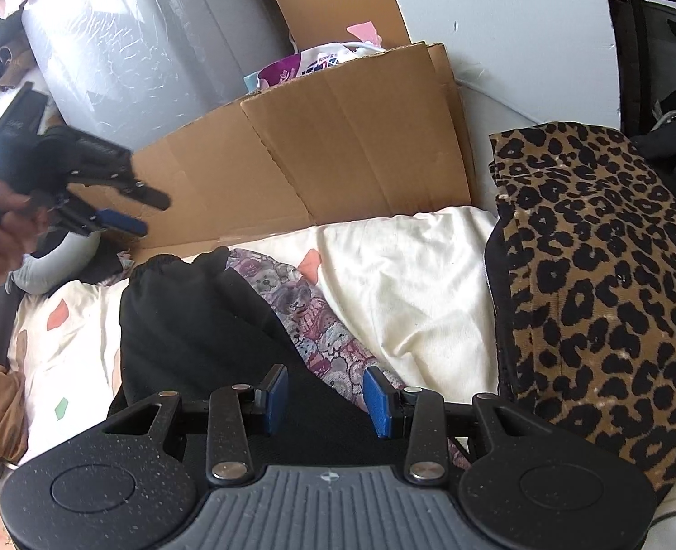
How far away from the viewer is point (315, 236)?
0.440 m

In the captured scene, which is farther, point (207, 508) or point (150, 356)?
point (150, 356)

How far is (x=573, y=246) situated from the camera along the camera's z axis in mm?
186

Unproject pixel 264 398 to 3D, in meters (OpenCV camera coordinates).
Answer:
(-0.021, 0.035, 0.090)

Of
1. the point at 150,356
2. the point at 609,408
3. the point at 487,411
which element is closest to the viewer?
the point at 487,411

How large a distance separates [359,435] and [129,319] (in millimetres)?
333

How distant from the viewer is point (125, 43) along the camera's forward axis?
41.2cm

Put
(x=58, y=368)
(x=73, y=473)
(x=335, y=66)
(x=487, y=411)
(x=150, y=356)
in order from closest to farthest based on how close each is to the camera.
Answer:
(x=73, y=473)
(x=487, y=411)
(x=335, y=66)
(x=150, y=356)
(x=58, y=368)

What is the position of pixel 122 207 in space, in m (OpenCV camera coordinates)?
(-0.503, -0.166, 0.663)

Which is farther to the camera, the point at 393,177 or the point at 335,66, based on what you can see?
the point at 393,177

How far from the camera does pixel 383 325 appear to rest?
0.953 ft

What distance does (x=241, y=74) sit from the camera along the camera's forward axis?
52.4 centimetres

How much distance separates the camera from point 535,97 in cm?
28.3

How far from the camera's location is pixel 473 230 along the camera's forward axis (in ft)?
1.112

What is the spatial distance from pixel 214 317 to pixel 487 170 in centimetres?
35.8

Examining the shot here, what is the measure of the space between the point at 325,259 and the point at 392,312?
130mm

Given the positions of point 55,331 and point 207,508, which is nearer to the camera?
point 207,508

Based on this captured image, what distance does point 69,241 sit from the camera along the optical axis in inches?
24.17

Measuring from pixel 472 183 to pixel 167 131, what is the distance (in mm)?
522

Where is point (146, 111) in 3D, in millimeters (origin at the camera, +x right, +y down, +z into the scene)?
(-354, -311, 503)

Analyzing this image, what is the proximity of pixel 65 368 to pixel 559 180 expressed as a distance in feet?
2.518

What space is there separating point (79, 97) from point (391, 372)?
82.1cm

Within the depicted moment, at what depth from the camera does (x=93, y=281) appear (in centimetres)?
62.4
